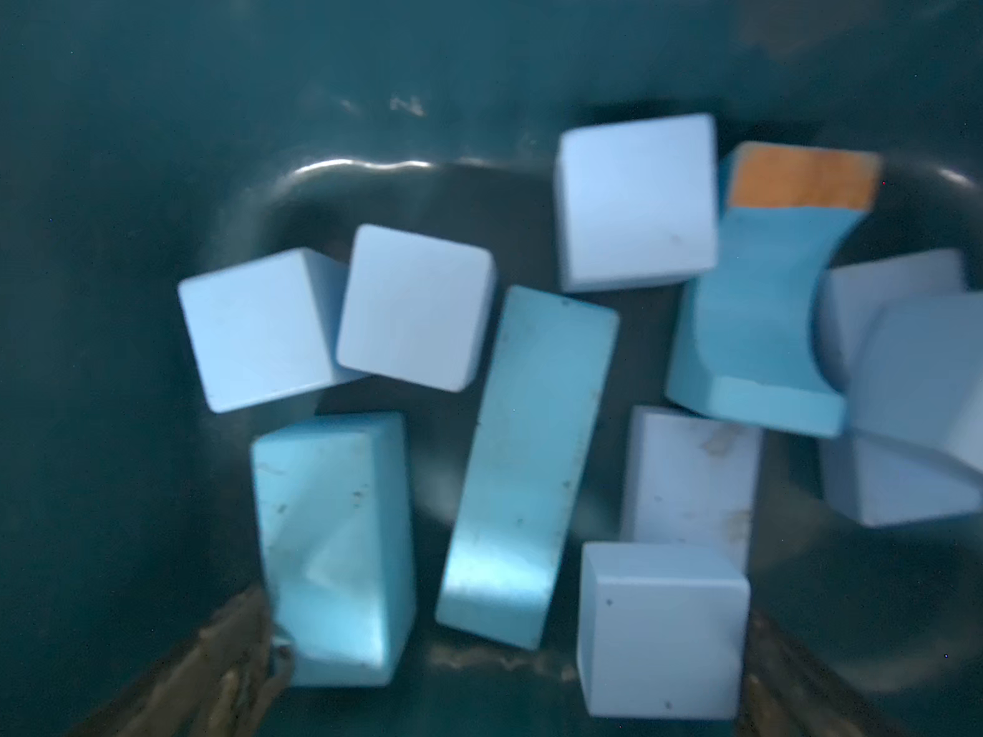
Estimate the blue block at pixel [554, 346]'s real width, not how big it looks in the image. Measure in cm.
Around 2.9 cm, I'd say.
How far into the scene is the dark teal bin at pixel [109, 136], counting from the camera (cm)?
The camera is 8.6 cm from the dark teal bin at pixel [109, 136].
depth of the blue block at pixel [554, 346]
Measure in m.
Roughly 0.107 m.
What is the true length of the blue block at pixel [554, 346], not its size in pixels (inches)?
It comes to about 3.4 in.
